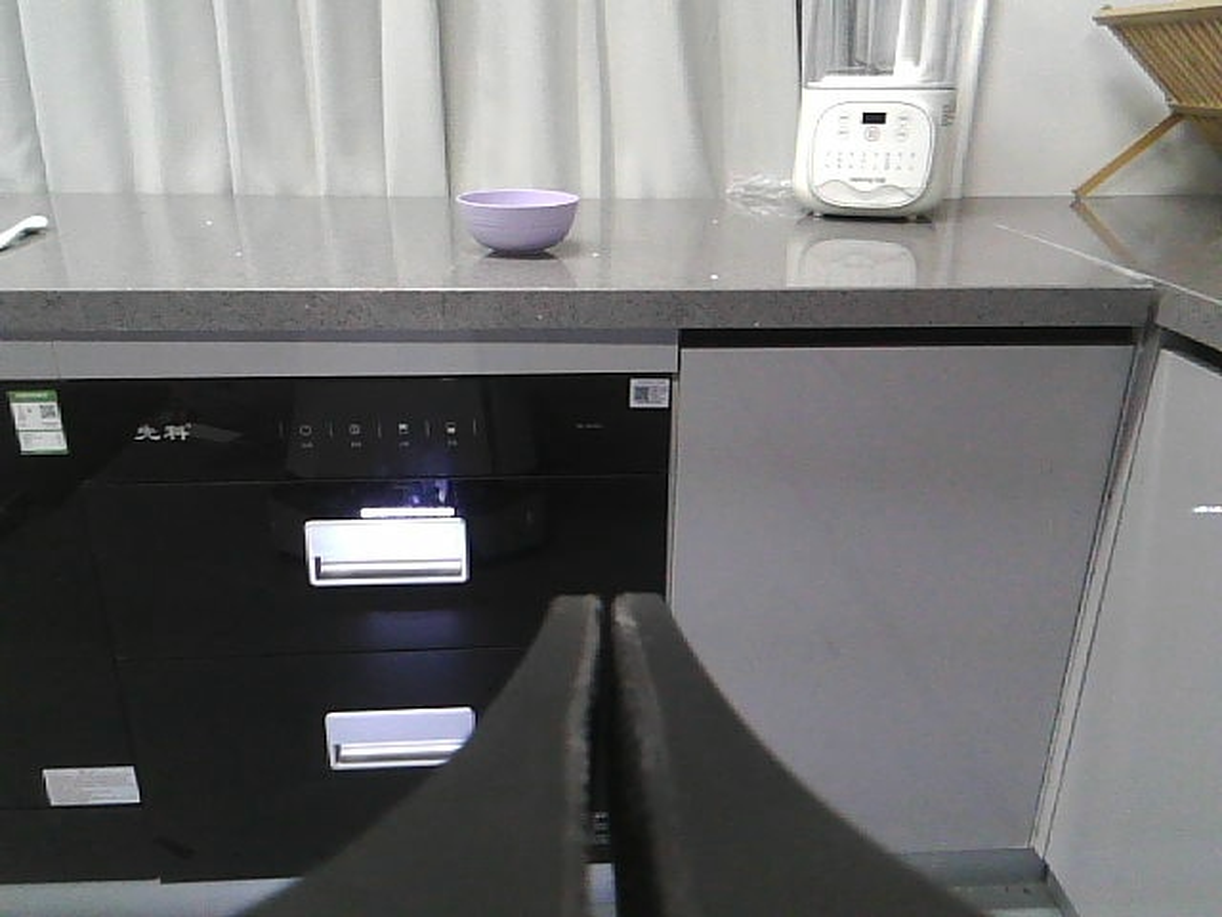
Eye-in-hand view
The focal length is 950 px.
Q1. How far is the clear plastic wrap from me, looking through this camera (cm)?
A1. 151 centimeters.

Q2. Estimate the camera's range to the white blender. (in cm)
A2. 121 centimeters.

